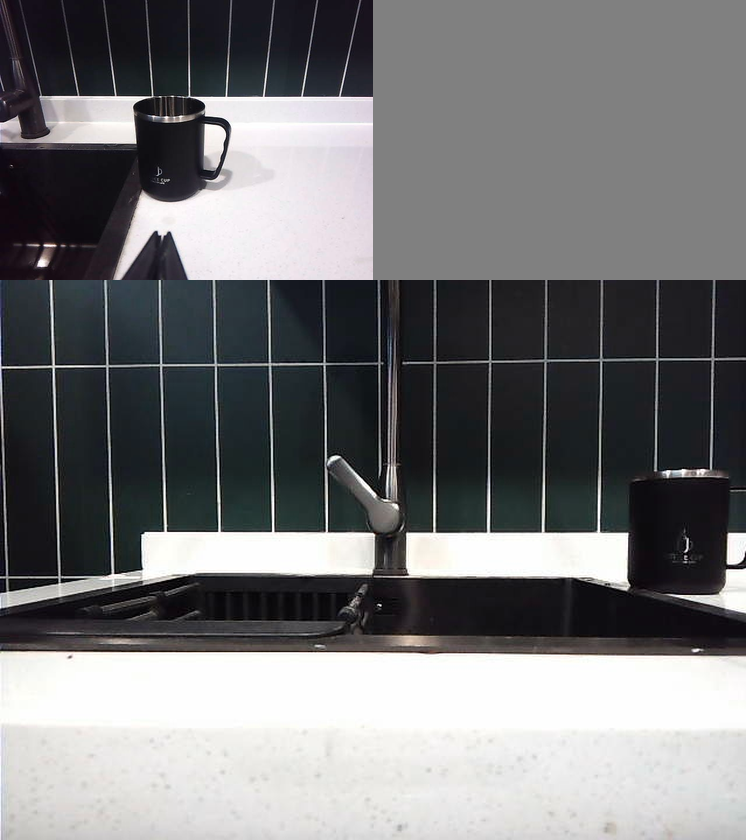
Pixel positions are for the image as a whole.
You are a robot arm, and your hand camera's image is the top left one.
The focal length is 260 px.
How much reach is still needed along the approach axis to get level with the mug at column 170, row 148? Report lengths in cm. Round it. 18 cm
